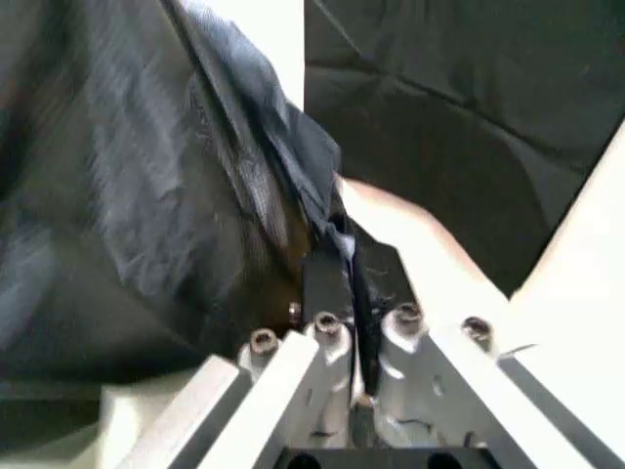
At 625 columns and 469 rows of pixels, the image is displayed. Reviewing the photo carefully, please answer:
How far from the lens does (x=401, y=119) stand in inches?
13.93

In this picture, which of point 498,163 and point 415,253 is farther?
point 415,253

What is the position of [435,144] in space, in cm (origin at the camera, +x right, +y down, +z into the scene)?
(13.7, -7.5, 33.9)

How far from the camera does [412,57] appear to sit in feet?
1.037

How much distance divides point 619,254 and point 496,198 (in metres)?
0.111

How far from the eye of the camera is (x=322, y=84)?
38.6cm

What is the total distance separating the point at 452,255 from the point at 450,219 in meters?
0.068

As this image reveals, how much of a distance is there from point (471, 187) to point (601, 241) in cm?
12.0

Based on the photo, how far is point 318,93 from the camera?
0.394 meters

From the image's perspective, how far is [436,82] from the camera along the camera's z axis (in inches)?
12.28

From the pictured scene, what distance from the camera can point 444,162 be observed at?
0.339 meters

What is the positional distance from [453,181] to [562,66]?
0.119m

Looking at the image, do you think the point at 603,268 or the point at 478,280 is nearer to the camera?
the point at 603,268

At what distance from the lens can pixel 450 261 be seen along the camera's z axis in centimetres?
42.6

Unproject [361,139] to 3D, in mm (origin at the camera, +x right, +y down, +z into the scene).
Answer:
(68, -92, 399)

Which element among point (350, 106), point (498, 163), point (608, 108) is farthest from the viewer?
point (350, 106)

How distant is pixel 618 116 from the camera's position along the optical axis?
230mm

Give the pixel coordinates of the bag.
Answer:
(147, 196)
